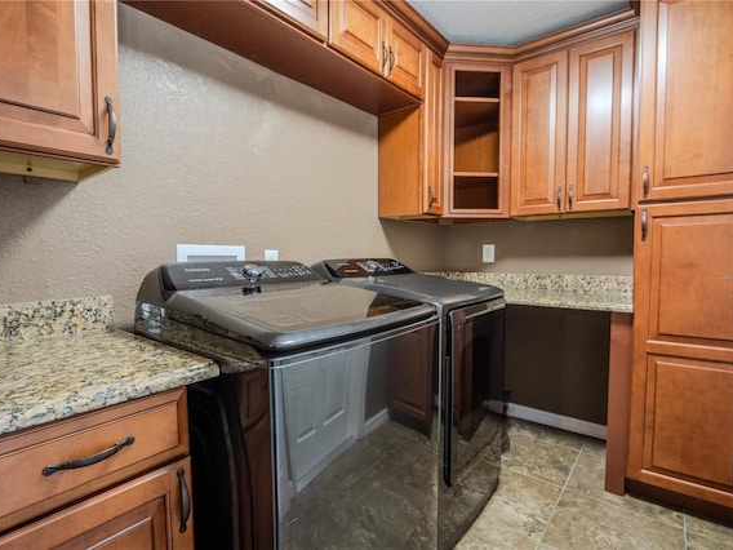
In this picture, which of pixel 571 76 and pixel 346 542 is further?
pixel 571 76

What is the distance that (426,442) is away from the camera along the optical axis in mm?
1315

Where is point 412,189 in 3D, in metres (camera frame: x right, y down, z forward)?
(0.26, -0.50, 2.27)

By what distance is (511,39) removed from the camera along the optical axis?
2.31 metres

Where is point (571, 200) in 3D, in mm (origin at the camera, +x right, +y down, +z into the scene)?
(1155, -421, 2232)

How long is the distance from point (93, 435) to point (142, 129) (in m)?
1.04

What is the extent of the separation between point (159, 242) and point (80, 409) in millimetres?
823

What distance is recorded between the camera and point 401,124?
90.3 inches

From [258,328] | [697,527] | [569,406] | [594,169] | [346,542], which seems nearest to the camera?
[258,328]

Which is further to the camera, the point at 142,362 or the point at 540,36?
the point at 540,36

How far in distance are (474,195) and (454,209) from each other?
40 cm

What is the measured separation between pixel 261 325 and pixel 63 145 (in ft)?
2.04

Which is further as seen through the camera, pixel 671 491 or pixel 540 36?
pixel 540 36

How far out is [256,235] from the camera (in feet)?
5.55

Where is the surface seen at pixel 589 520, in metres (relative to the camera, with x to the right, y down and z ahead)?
(0.97, 1.07, 1.72)

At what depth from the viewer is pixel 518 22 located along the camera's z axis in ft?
6.95

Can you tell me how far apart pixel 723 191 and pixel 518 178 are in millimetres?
964

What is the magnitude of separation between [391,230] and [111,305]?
1.67 m

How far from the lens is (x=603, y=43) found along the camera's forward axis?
2.11m

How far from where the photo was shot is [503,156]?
242cm

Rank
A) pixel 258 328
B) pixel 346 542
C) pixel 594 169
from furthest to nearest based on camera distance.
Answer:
1. pixel 594 169
2. pixel 346 542
3. pixel 258 328

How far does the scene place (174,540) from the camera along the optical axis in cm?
85

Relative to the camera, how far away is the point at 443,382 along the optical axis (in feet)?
4.63
